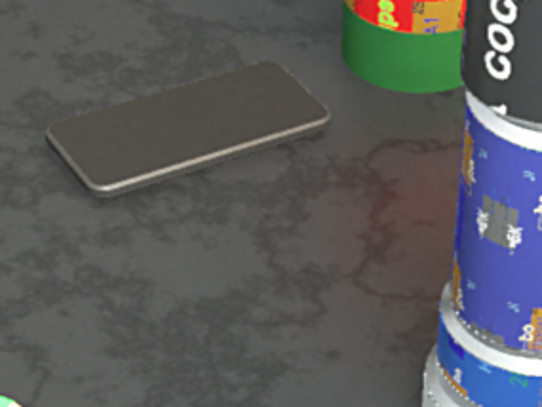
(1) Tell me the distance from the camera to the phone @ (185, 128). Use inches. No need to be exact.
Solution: 39 inches
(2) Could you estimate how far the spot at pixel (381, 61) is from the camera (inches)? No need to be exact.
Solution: 40 inches
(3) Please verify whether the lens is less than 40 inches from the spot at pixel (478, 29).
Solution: yes
